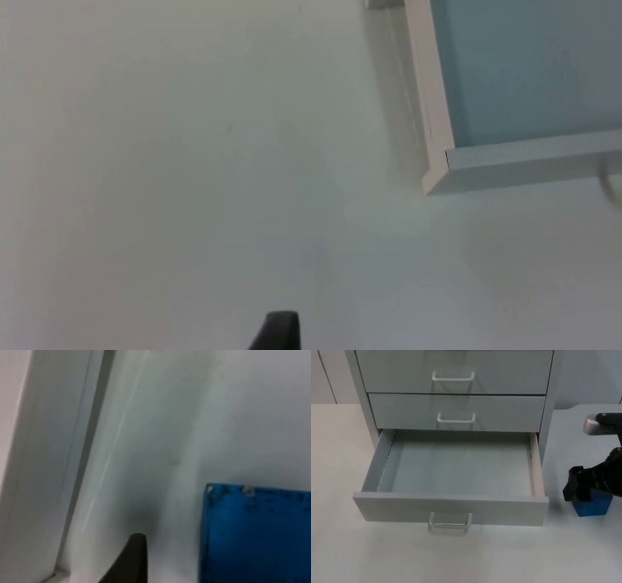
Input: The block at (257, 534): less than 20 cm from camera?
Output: yep
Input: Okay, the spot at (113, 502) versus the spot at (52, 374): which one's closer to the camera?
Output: the spot at (52, 374)
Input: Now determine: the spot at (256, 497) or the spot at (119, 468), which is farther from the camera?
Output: the spot at (119, 468)
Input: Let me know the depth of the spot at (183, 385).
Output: 17.2 cm
